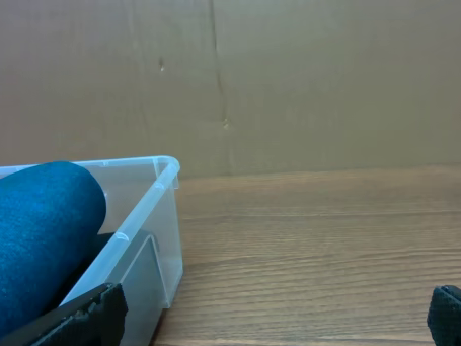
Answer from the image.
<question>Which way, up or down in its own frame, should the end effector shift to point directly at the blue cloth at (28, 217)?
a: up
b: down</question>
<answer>b</answer>
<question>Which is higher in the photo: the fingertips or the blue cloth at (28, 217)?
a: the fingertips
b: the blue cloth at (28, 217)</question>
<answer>b</answer>
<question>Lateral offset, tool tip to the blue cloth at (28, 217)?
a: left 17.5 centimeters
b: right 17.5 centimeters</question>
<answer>a</answer>
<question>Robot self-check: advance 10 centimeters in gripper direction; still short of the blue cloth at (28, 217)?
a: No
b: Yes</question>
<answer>b</answer>
